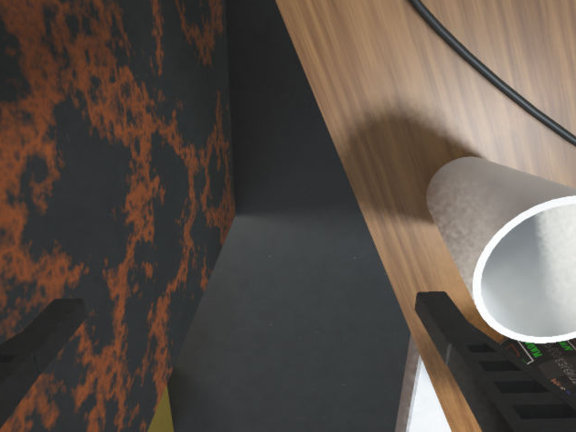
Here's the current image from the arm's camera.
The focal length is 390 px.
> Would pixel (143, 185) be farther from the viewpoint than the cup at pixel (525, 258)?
Yep.
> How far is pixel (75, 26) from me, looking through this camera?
351 mm.
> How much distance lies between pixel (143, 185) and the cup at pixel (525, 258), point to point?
441 mm.
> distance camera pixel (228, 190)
1128 mm.
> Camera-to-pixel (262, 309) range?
1399 mm.
